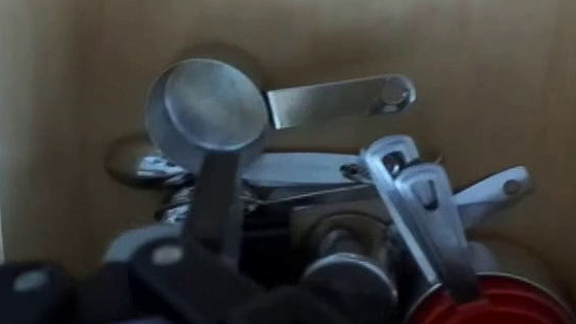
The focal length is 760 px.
Which lies at a shorter distance from the camera: pixel <246, 195> or pixel <416, 167>? -> pixel <416, 167>
Checking: how far is the silver measuring cup @ <206, 106> from my camera right now (cm)? Round it. Leave out the unit. -> 35
Give me the depth of pixel <45, 121>. In cm, please. Round it. Leave out the unit. -> 34
What's the z-distance of pixel <228, 312> from the camera (cm)? Round it. Leave out the unit. -> 10
For this image, determine the depth of pixel <435, 5>. In cm, please. Round it. Leave out the unit. -> 33
What is the direct line distance between pixel <435, 5> and the silver measuring cup @ <206, 106> (cm)? Round it. Leave out the unit. -> 11
